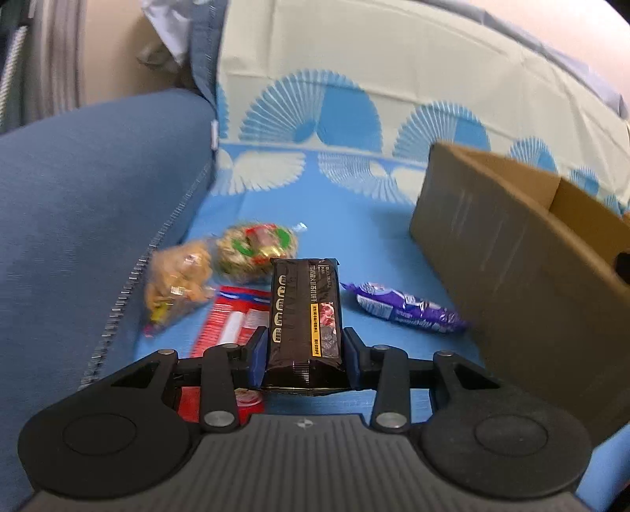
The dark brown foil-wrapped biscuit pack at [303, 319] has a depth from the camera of 0.150 m.
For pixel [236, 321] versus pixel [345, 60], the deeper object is pixel [345, 60].
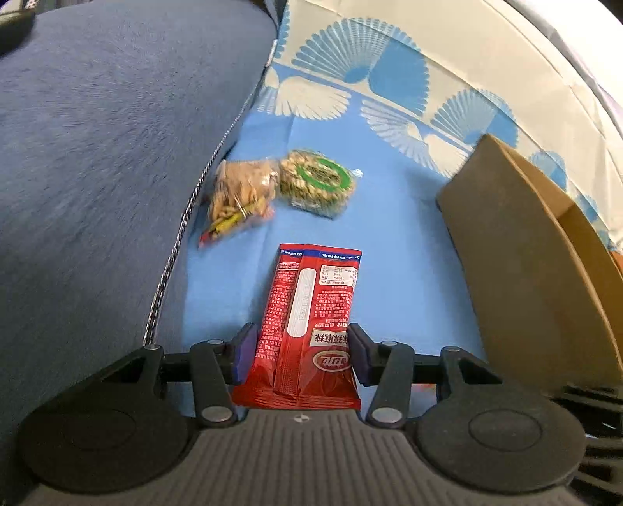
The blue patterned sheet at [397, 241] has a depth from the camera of 0.297 m.
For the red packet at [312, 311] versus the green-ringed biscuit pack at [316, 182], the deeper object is the green-ringed biscuit pack.
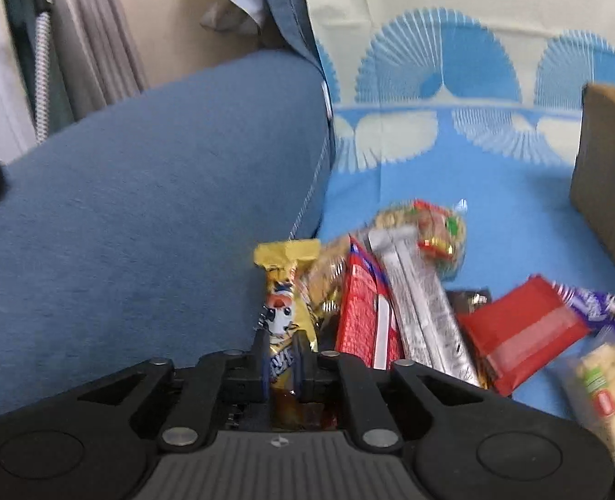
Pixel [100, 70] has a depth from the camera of 0.504 m.
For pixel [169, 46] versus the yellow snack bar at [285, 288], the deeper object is pixel [169, 46].
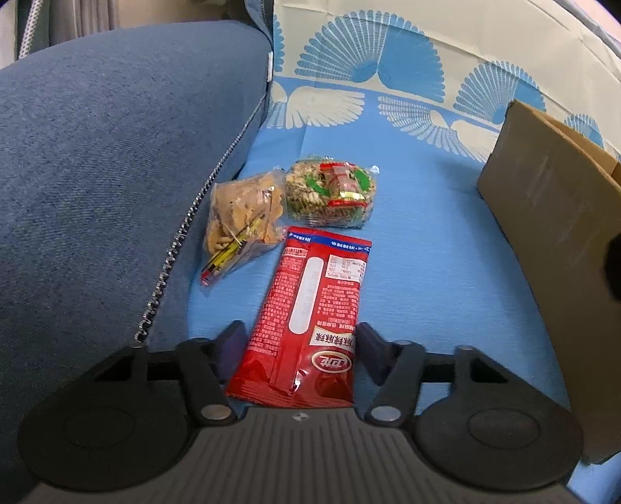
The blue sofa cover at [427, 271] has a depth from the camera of 0.209 m.
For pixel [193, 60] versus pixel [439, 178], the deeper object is pixel [439, 178].
